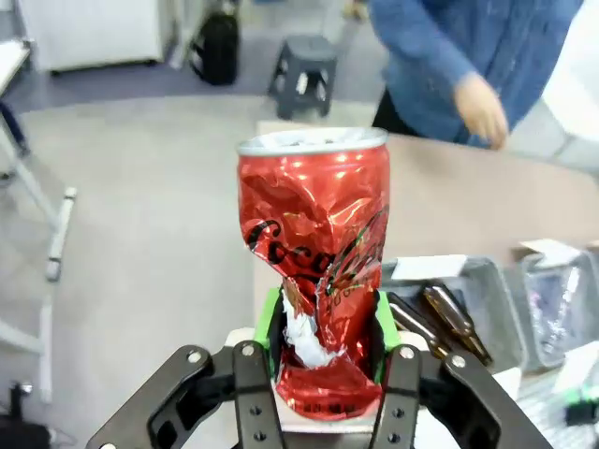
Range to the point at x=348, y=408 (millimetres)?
~131 millimetres
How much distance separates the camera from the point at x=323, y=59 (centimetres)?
~169.9 centimetres
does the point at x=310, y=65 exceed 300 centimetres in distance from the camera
no
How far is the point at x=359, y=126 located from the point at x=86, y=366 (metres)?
~1.956 metres
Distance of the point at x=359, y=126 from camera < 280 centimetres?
yes
